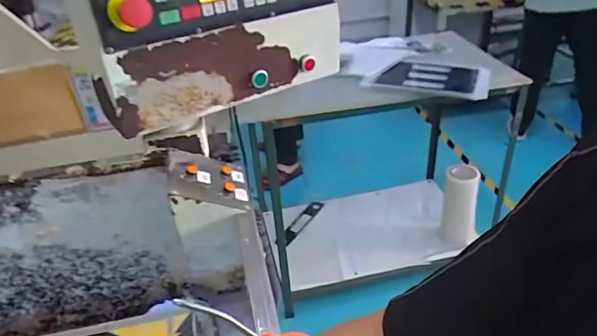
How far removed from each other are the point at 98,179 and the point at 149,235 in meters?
0.15

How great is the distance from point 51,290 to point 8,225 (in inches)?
6.22

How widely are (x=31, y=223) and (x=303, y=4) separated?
1.901ft

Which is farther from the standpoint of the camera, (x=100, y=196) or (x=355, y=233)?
(x=355, y=233)

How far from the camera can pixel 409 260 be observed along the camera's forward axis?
168.6 centimetres

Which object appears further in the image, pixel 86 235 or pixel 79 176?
pixel 86 235

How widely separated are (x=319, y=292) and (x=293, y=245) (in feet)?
1.01

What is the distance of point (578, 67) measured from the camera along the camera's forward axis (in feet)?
7.24

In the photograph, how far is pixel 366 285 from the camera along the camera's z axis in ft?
5.31

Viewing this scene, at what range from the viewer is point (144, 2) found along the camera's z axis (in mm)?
553

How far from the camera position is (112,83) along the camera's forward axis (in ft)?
2.12

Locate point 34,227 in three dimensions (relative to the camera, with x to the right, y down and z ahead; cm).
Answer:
(-44.6, 10.2, 78.7)

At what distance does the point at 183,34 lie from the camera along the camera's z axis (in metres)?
0.66

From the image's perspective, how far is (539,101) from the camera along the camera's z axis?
2636mm

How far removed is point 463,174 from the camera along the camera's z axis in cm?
164.4

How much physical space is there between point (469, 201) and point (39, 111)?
1411 mm

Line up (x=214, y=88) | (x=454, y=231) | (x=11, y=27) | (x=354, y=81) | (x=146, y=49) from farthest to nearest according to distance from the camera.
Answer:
(x=454, y=231)
(x=354, y=81)
(x=11, y=27)
(x=214, y=88)
(x=146, y=49)

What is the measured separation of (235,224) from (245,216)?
19mm

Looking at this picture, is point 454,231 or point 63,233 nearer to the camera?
point 63,233

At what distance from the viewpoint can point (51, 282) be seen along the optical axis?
0.85 m

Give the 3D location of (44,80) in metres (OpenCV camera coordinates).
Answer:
(-0.671, -0.232, 1.230)

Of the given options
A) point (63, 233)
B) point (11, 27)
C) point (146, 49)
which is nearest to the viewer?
point (146, 49)

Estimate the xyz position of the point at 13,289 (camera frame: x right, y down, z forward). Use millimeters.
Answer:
(-515, 220, 841)
